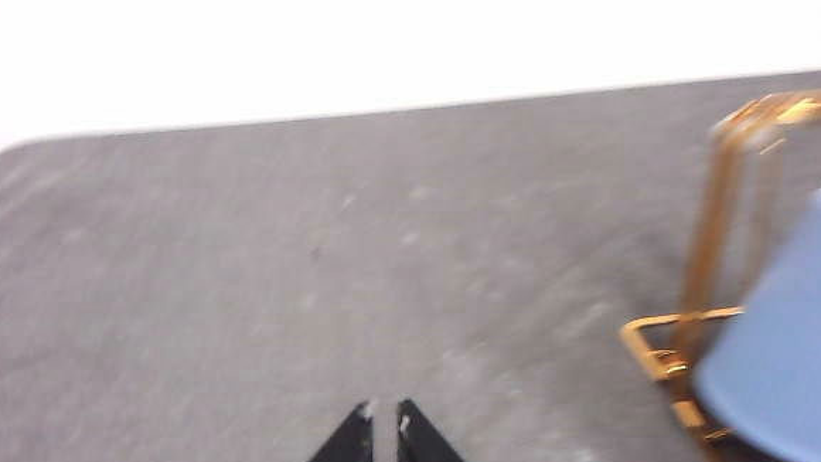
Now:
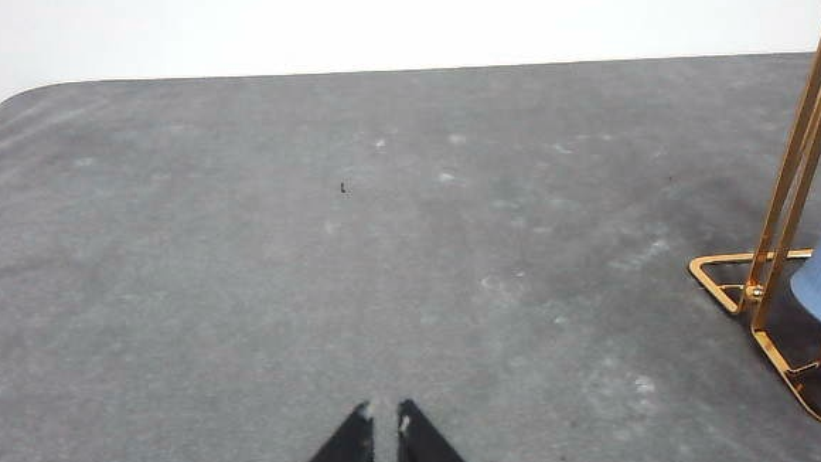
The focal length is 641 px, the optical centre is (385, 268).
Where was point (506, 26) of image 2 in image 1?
[462, 67]
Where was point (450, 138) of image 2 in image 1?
[413, 192]
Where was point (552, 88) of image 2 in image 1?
[507, 130]
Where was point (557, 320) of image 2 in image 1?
[511, 394]
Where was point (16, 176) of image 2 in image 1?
[10, 253]
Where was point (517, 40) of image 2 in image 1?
[473, 79]
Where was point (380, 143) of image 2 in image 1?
[348, 201]
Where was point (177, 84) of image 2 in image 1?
[152, 135]
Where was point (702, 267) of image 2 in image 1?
[636, 330]
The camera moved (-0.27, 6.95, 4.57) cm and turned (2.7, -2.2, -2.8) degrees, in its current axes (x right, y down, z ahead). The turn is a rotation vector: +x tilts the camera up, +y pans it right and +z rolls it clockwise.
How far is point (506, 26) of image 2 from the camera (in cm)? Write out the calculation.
Same point in image 1: (462, 67)
Lens distortion: small
With the camera's turn undone = (462, 67) rotated by (-2.7, 2.2, 2.8) degrees = (495, 103)
Disparity in y = 103 − 26 = 77 px
Pixels from centre = 103 − 268 = -165 px
Depth = (focal length × move down − pixels from centre × move ahead) / disparity = (641 × 6.95 − (-165) × 4.57) / 77 = (4454.95 − (-754.05)) / 77 = 5209 / 77 = 67.6 cm
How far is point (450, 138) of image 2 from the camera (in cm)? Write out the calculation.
Same point in image 1: (413, 192)
Lens distortion: small
With the camera's turn undone = (413, 192) rotated by (-2.7, 2.2, 2.8) degrees = (440, 224)
Disparity in y = 224 − 138 = 86 px
Pixels from centre = 224 − 268 = -44 px
Depth = (focal length × move down − pixels from centre × move ahead) / disparity = (641 × 6.95 − (-44) × 4.57) / 86 = (4454.95 − (-201.08)) / 86 = 4656.03 / 86 = 54.1 cm
